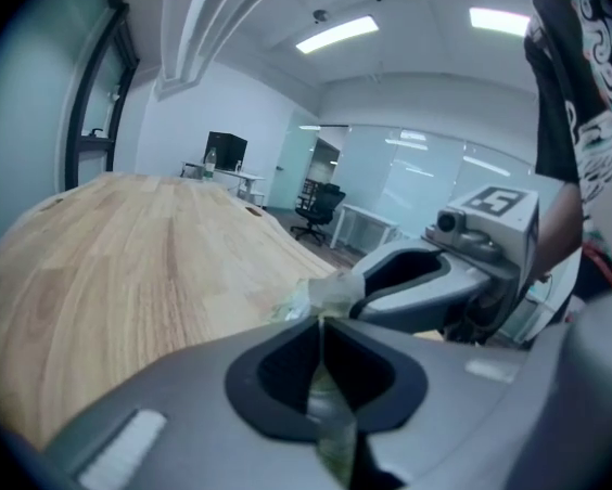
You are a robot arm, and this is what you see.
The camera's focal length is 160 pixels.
1. Which is closest to the camera between point (420, 213) and point (344, 187)?
Point (420, 213)
2. So how far away from us is point (239, 170) in this picture?
~2.21 m
3. What distance separates point (349, 88) from the camera?
~2.81 m
4. How far away does point (193, 263) sit from the point where this was shot?
~0.24 m
5. Distance of point (303, 214) from the lens?
~2.62 m
6. What's the camera depth reading for point (463, 181)?
~1.77 m
